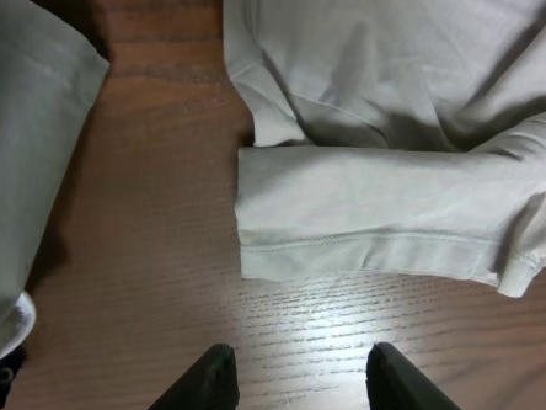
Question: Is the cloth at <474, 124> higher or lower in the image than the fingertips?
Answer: The cloth at <474, 124> is higher in the image.

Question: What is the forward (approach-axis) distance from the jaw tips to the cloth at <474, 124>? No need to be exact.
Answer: Roughly 13 cm ahead of the tips.

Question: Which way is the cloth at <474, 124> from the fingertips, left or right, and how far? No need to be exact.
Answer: Estimate: 9 cm to the right.

